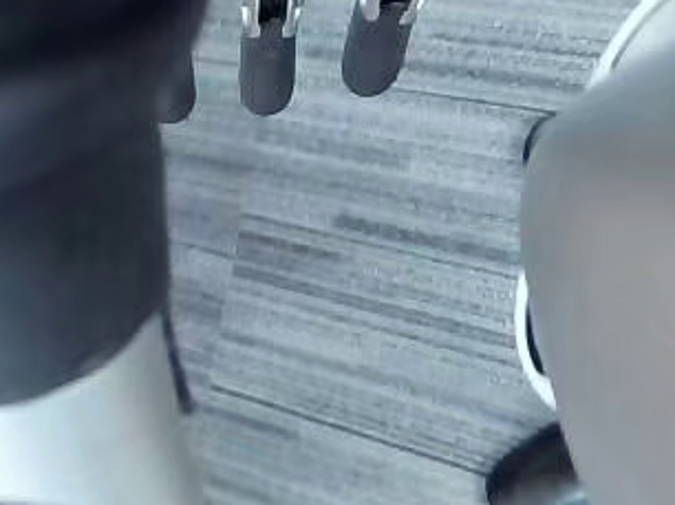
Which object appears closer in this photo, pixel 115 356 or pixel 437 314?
pixel 115 356

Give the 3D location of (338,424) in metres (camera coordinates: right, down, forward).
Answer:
(-0.001, 0.162, 0.644)

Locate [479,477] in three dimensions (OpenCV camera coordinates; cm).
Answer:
(12.1, 19.9, 63.2)

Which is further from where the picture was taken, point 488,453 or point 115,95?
point 488,453

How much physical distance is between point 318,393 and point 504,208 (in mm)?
232

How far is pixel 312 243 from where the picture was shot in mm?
625

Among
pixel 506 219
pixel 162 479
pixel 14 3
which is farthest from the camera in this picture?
pixel 506 219

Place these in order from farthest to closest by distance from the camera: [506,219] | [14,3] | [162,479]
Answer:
[506,219] > [162,479] > [14,3]

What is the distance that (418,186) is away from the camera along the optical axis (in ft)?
1.986

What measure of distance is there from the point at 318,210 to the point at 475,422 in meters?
0.230

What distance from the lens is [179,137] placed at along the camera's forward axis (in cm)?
63.0

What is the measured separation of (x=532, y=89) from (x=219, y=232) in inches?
11.46

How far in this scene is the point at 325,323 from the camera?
0.633 m

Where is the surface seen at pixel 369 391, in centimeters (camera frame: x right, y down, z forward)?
(2.7, 12.8, 63.5)

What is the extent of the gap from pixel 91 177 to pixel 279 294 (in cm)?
59.3

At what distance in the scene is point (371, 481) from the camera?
0.646 m

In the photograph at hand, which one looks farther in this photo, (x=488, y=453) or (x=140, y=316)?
(x=488, y=453)

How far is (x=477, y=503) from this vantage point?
0.635 metres

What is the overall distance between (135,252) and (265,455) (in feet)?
2.099

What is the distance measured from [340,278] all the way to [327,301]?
0.080 ft

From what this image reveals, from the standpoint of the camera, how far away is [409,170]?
60.5 cm

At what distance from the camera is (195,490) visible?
0.069 metres

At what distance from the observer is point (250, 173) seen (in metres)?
0.625
